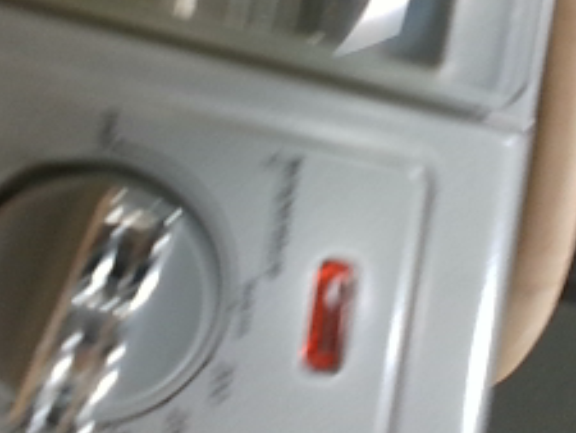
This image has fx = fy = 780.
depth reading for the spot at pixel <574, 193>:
169 mm
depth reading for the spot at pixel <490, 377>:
145 mm
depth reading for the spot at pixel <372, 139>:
133 mm
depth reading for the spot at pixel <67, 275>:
99 mm
